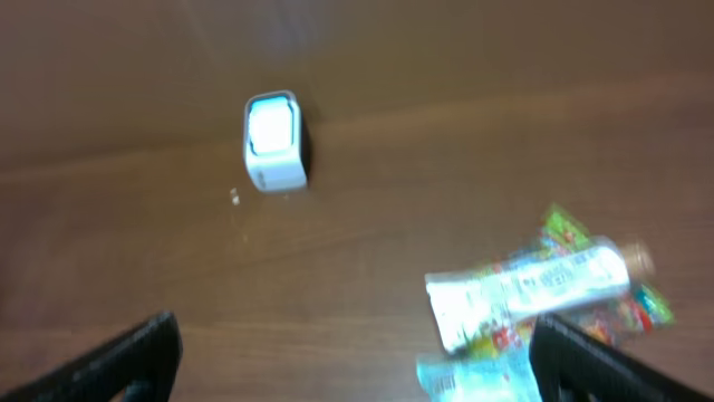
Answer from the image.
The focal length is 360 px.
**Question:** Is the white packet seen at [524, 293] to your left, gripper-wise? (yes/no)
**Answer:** no

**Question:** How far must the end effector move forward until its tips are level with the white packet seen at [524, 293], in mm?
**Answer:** 218 mm

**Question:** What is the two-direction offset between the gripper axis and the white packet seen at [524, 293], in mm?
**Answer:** right: 169 mm, down: 163 mm

